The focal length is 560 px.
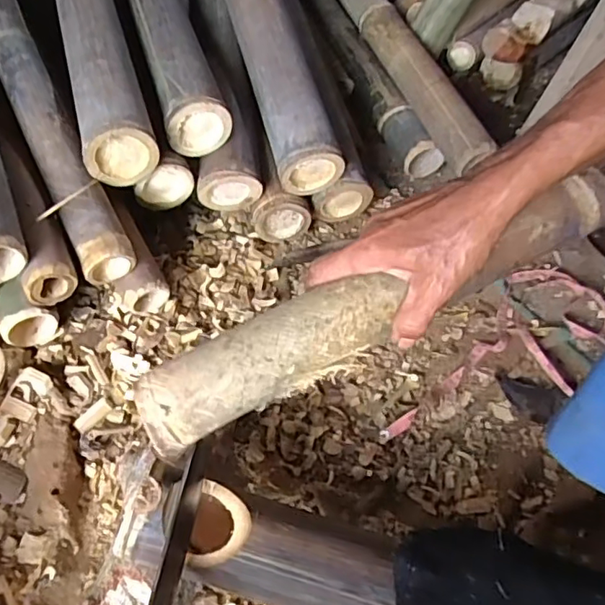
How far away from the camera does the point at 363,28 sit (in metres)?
0.956

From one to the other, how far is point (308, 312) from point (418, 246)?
0.096 metres

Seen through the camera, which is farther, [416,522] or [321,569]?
[416,522]

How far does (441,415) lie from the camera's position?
66.3cm

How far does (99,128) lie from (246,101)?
0.226 metres

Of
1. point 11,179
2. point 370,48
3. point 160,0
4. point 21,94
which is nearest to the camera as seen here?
point 11,179

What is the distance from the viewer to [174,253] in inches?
28.09

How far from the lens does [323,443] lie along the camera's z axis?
0.614 metres

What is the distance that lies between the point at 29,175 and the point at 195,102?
212 mm

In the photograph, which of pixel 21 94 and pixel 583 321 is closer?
pixel 21 94

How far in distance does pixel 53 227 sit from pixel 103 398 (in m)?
0.192

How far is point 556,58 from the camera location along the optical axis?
105.1 cm

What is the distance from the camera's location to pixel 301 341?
1.431 ft

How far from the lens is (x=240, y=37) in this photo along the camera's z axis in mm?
763

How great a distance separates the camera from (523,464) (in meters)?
0.648

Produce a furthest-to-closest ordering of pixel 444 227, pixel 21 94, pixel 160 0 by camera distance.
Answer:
pixel 160 0
pixel 21 94
pixel 444 227

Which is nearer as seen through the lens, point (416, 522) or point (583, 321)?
point (416, 522)

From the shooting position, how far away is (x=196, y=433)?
0.434 m

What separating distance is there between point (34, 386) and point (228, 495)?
255 mm

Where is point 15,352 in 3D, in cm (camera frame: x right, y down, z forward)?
(-32.1, 5.5, 58.8)

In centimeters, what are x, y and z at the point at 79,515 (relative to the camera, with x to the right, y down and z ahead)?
(-21.6, 20.3, 52.5)

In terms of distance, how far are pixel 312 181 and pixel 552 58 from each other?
24.24 inches

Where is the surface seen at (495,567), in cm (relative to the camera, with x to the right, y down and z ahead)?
(14.1, 19.8, 46.2)
